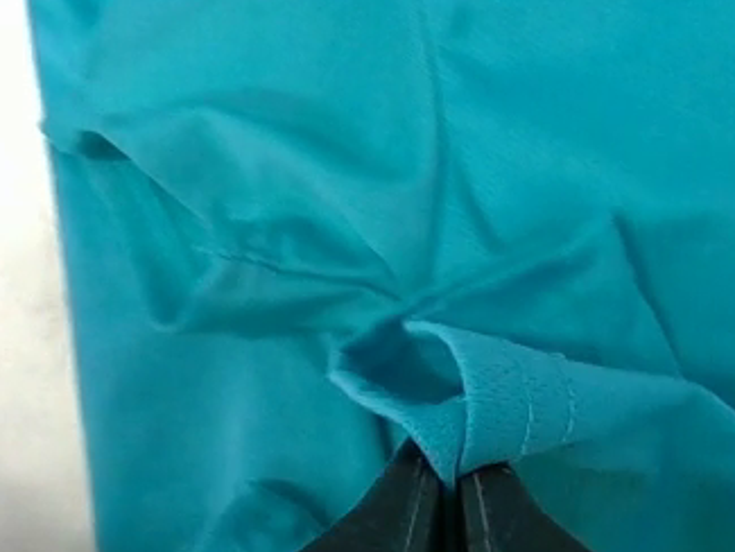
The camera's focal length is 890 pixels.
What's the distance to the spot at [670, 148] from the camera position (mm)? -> 201 mm
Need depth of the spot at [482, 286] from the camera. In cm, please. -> 21.6 cm
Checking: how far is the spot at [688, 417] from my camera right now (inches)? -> 6.9 in
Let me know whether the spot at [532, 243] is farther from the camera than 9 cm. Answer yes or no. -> Yes
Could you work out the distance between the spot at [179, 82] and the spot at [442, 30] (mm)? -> 82 mm
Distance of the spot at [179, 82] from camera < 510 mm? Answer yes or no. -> Yes
